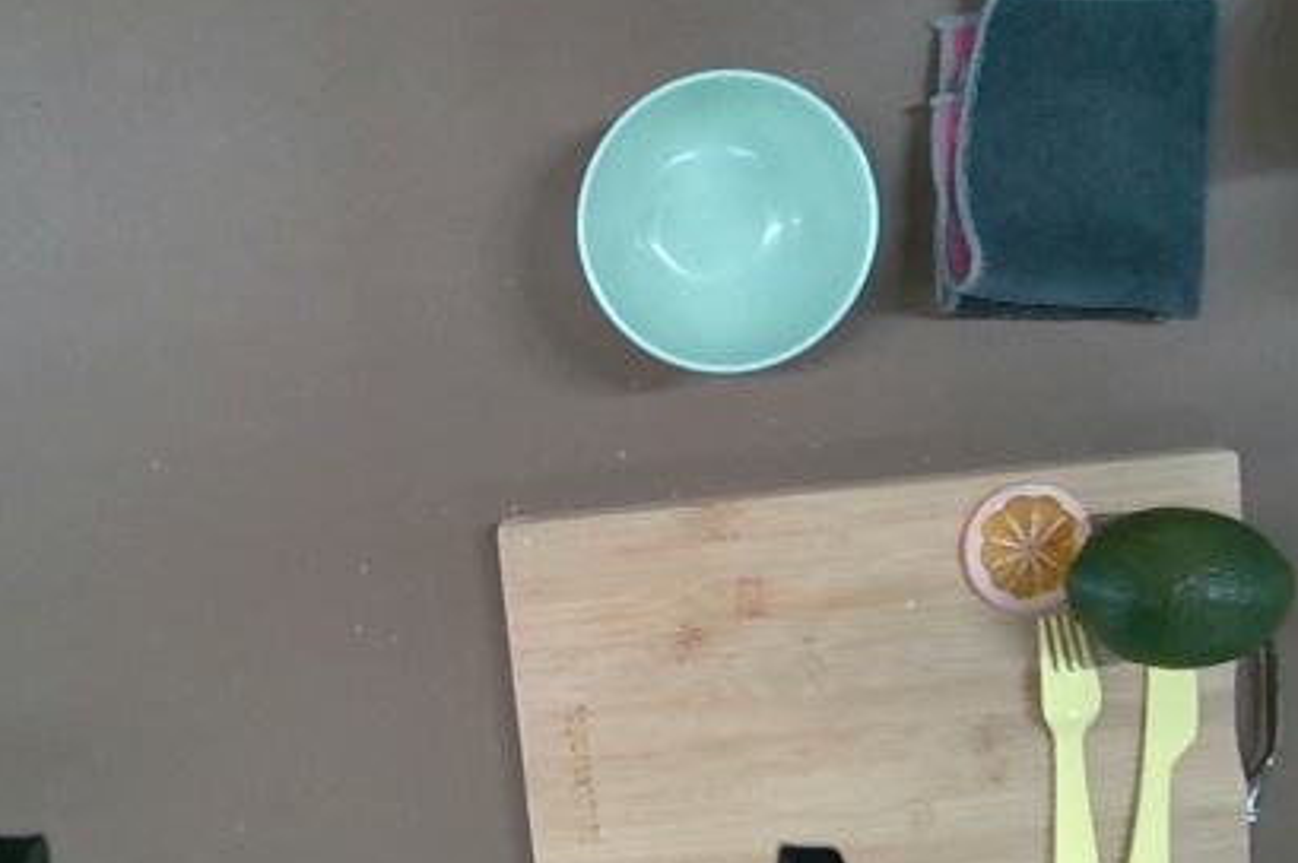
**Question:** Wider than 25 cm? I mean the green bowl.
[1] No
[2] Yes
**Answer:** [1] No

**Question:** Compute the depth of the orange slice in camera coordinates.
[1] 54.1 cm
[2] 16.0 cm
[3] 29.4 cm
**Answer:** [1] 54.1 cm

**Question:** Distance between the cutting board @ [747, 674] and the fork @ [1074, 693] please
[1] 6.7 cm
[2] 14.5 cm
**Answer:** [2] 14.5 cm

